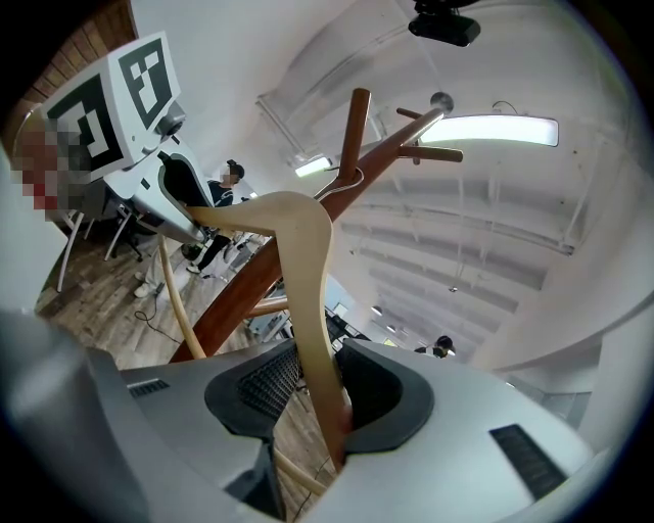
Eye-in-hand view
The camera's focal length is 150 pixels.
Operator: At which pixel can you see a hook, and how far away, in metres? Return JSON.
Robot: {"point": [342, 182], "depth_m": 0.14}
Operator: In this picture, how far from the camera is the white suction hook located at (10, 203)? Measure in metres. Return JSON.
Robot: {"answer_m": null}
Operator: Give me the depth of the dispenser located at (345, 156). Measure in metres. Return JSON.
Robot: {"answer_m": null}
